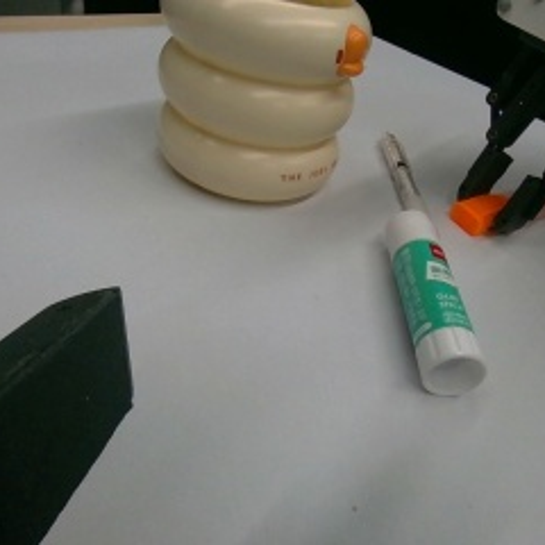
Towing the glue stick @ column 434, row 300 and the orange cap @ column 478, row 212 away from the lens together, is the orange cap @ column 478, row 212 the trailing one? no
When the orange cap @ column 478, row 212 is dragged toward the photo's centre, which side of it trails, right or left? right
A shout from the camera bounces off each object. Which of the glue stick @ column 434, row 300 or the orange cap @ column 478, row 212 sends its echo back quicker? the glue stick
